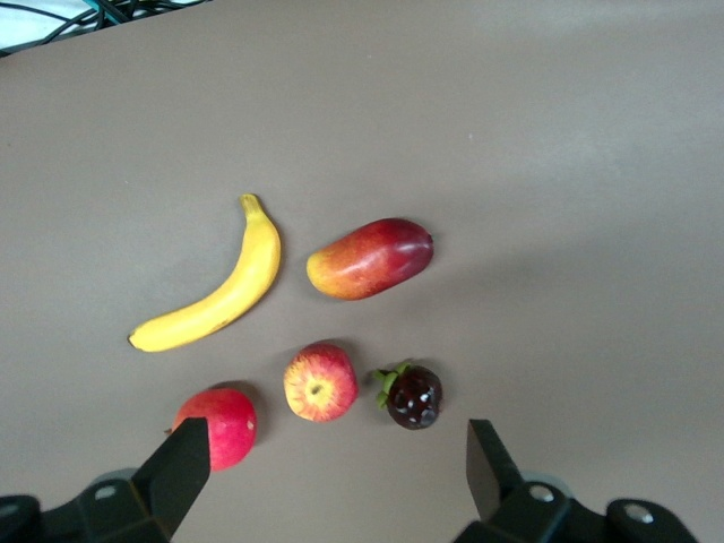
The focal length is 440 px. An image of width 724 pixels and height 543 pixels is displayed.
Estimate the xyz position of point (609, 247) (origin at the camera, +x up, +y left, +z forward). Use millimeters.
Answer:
(31, -255, 456)

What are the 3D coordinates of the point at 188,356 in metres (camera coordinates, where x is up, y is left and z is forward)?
(-0.085, 0.187, 0.461)

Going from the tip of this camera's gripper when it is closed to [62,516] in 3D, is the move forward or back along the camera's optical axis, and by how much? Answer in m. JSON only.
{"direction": "back", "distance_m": 0.062}

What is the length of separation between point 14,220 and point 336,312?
342mm

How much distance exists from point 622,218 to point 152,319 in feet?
1.607

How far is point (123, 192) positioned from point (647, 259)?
1.796 ft

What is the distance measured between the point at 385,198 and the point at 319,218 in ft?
0.230

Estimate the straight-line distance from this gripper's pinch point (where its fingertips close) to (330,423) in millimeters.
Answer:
322

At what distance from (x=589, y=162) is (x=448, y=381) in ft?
0.888

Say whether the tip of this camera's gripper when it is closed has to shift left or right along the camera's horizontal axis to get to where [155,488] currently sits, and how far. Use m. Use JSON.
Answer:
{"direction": "left", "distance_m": 0.045}

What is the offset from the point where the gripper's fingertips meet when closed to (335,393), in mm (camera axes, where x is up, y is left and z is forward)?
(-45, 17, 238)

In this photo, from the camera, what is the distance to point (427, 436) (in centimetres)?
47.3

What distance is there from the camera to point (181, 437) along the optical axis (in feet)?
0.433

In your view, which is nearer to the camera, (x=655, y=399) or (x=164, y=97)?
(x=164, y=97)

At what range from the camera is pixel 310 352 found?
414 millimetres

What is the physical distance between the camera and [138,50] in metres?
0.431

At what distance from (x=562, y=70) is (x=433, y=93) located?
132 mm

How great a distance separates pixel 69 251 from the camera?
448 mm

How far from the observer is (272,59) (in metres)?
0.434

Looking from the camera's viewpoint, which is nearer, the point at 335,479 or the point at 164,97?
the point at 164,97

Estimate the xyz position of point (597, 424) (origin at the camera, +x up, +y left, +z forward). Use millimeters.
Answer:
(-162, -253, 474)

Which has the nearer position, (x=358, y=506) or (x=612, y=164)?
(x=612, y=164)

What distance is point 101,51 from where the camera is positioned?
430 mm

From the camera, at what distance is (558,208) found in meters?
0.451

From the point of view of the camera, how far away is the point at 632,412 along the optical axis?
18.64 inches
